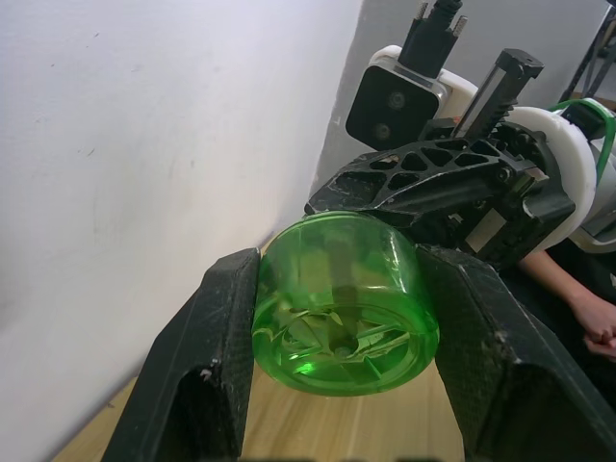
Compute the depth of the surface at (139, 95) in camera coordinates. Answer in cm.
It's about 24.1cm away.

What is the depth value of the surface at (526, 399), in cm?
Somewhere near 6.0cm.

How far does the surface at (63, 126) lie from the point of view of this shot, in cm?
Close to 19.9cm.

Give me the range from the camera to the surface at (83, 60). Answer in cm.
Estimated at 19.3cm.

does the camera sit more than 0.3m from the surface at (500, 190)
no

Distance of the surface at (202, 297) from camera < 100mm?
yes

